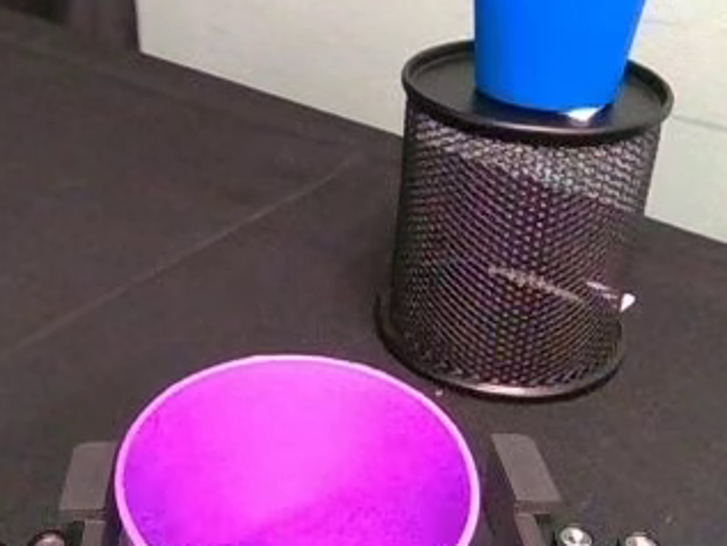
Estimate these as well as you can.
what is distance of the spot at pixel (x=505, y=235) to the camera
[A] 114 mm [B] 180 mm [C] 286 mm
[C]
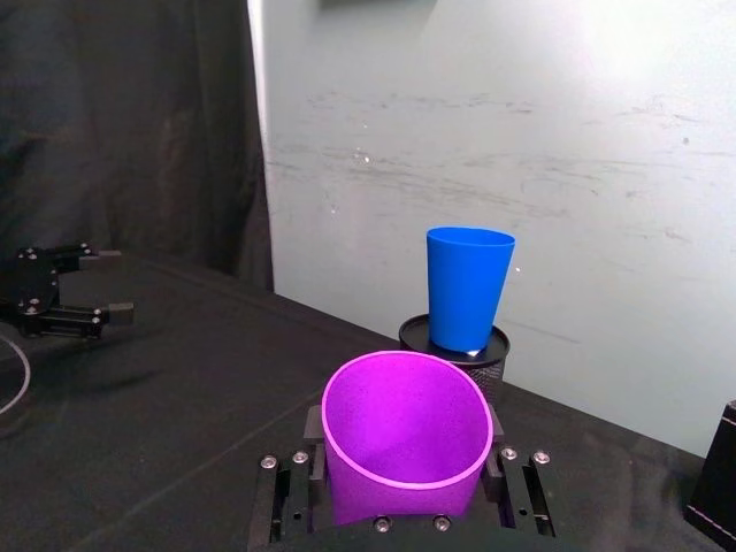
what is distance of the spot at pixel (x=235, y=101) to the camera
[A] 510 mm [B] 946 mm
[B]
